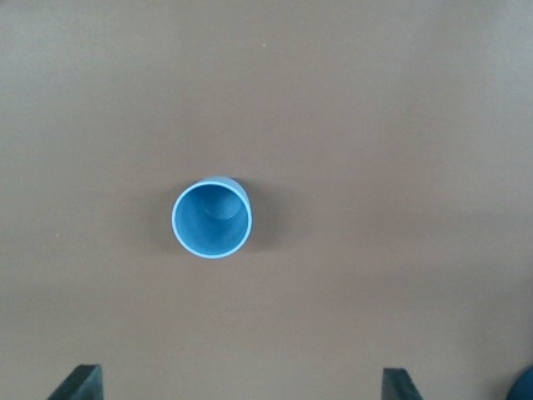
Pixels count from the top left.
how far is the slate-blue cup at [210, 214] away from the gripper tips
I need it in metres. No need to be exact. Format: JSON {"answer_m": 0.41}
